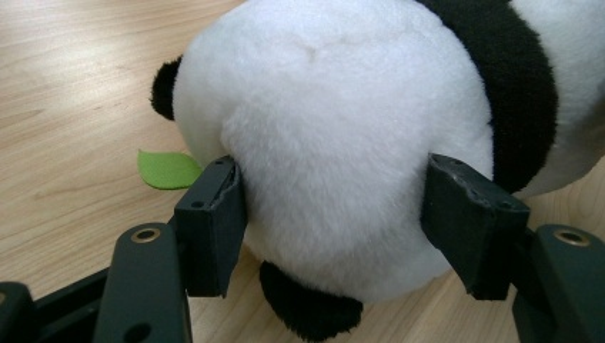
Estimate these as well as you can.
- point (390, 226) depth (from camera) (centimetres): 9
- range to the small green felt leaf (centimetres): 18
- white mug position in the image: white mug not found
